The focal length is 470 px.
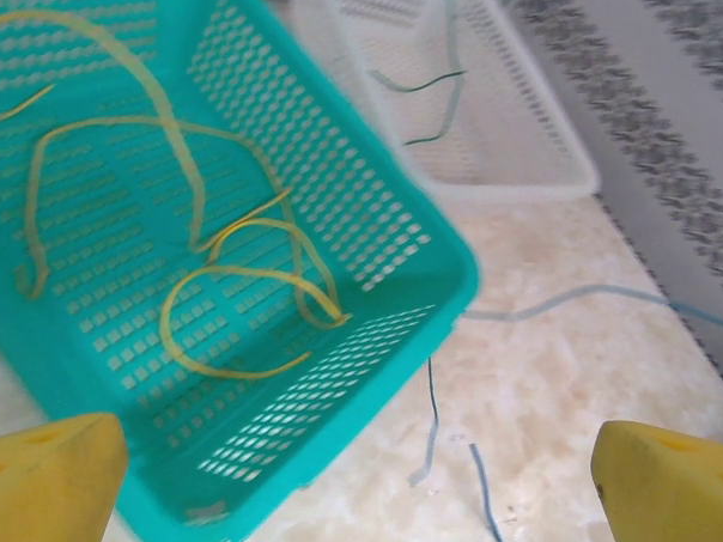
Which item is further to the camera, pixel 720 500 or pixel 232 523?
pixel 232 523

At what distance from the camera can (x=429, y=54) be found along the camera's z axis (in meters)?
0.612

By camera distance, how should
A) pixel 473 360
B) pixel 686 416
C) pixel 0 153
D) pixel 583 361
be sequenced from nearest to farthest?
pixel 0 153, pixel 473 360, pixel 583 361, pixel 686 416

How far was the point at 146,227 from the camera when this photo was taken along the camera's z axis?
1.116ft

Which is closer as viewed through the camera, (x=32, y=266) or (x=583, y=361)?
(x=32, y=266)

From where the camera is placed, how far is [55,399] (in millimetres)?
184

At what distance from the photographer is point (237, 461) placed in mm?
248

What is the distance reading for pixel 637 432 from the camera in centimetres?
8.4

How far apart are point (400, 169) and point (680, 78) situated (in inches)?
20.81

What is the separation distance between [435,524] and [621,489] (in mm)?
299

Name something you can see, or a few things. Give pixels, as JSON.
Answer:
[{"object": "yellow cables", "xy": [242, 272]}, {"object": "dark green cable", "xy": [418, 86]}]

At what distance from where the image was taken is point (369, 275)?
385mm

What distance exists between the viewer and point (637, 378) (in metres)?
0.538

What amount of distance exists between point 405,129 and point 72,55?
32.3 cm

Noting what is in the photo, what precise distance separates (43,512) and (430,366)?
35.7 centimetres

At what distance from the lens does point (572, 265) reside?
579mm

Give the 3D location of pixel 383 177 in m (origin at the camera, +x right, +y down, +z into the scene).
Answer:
(0.016, -0.068, 0.345)

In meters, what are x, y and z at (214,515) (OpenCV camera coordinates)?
(-0.061, 0.102, 0.195)
